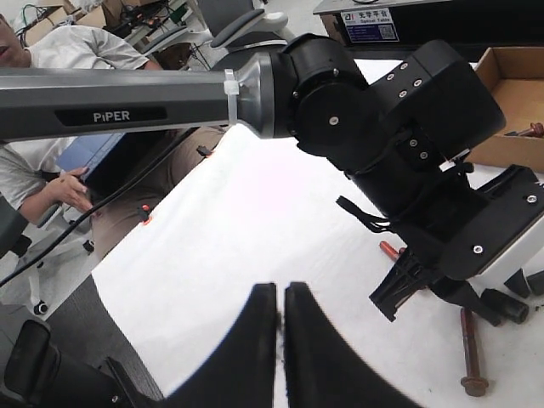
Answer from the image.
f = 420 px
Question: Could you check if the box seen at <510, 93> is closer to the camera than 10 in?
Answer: No.

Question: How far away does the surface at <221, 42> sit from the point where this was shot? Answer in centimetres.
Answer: 148.9 cm.

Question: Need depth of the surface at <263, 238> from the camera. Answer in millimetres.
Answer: 582 mm.

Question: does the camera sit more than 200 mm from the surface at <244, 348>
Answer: No.

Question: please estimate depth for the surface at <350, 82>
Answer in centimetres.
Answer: 25.9 cm.

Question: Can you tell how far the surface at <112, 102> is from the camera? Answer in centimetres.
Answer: 24.5 cm.

